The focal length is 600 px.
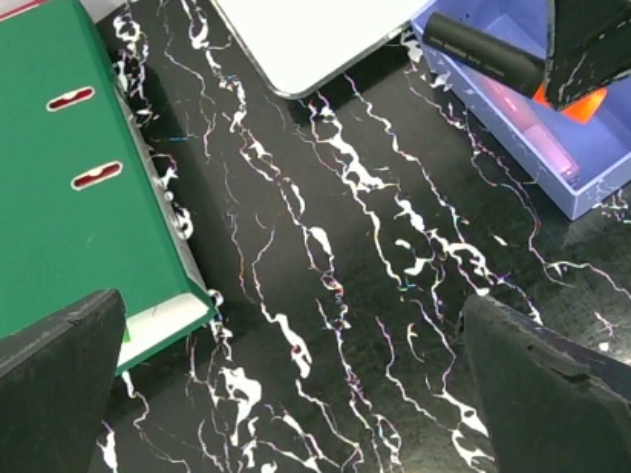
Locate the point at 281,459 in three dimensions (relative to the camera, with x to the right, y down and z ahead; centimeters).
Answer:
(-2.5, 16.3, 43.6)

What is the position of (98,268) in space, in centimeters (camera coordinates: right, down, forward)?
(-15.5, 2.3, 42.2)

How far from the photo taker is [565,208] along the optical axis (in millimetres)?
403

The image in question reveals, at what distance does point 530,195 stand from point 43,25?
1.421ft

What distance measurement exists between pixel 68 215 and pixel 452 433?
0.316 meters

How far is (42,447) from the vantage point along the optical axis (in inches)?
4.04

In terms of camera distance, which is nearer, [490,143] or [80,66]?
[490,143]

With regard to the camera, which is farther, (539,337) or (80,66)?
(80,66)

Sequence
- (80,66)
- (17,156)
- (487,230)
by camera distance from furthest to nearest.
1. (80,66)
2. (17,156)
3. (487,230)

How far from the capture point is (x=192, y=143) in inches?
21.01

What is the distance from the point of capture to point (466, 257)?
432mm

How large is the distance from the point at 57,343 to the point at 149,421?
39.9 centimetres

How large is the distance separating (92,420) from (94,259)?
0.319 m

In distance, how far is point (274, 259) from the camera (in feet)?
1.570

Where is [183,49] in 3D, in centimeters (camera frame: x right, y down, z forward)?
(-12.7, -17.9, 56.6)

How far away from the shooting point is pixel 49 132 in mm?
469

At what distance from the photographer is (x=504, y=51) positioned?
1.096ft

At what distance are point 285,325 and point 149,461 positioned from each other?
153 millimetres

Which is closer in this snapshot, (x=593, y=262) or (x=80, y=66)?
(x=593, y=262)

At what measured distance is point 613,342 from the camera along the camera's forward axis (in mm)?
389

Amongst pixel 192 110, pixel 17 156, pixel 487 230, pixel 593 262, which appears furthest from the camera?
pixel 192 110

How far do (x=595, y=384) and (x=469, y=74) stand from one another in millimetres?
360

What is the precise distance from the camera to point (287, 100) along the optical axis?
51.4 centimetres
